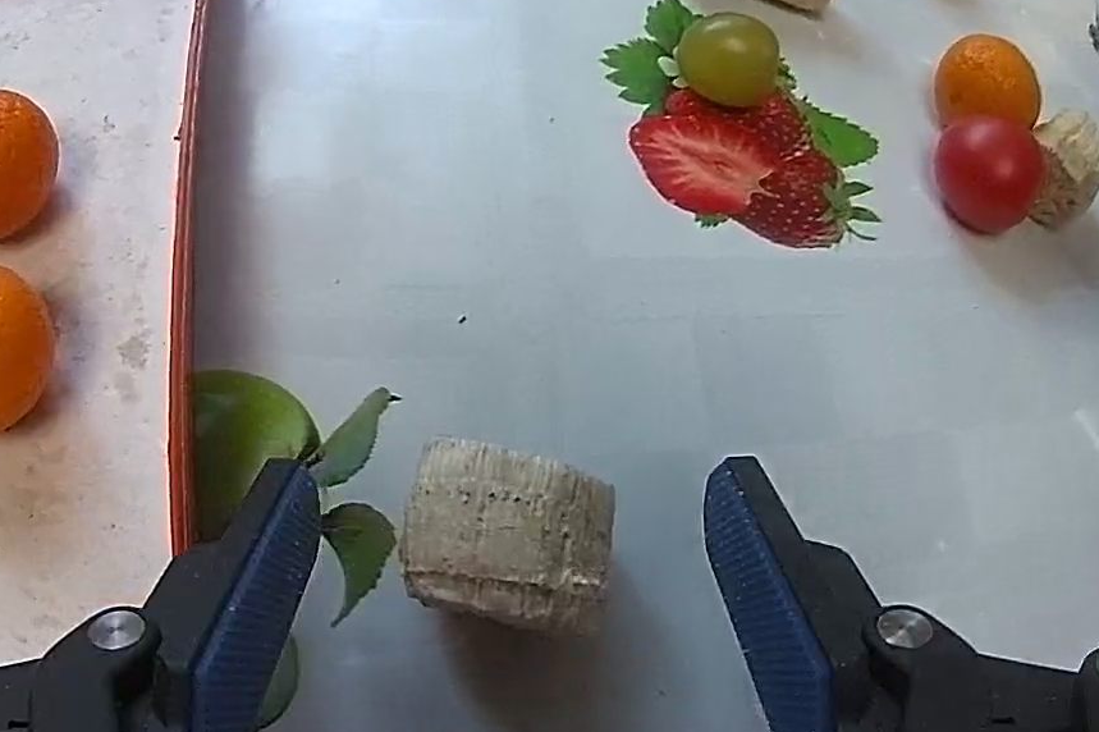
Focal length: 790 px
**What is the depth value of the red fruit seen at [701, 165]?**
0.196 m

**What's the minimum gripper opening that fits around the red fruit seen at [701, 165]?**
0.035 m

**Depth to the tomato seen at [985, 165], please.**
0.180 m

